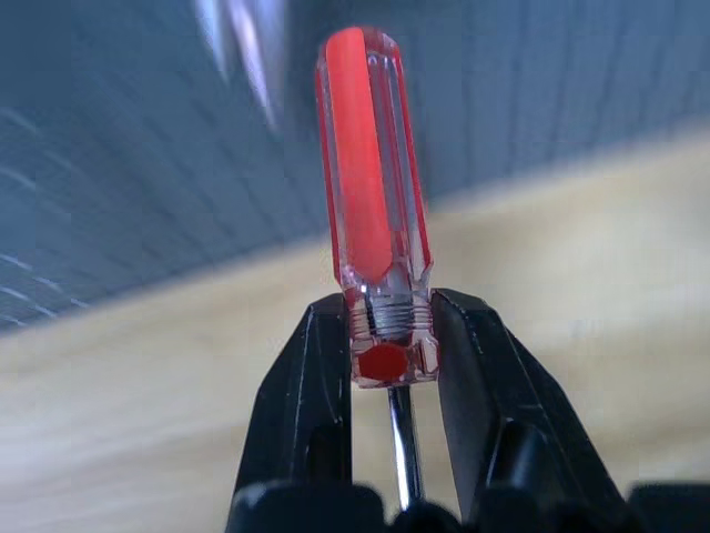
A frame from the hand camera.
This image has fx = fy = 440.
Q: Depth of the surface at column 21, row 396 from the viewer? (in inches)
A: Depth: 11.4 in.
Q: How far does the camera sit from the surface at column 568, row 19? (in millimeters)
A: About 182 mm.
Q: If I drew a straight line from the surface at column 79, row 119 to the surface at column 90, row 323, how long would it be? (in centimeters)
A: 17.0 cm
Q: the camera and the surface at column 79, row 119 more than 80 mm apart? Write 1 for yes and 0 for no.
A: 1
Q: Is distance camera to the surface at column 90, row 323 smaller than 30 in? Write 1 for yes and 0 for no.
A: 1
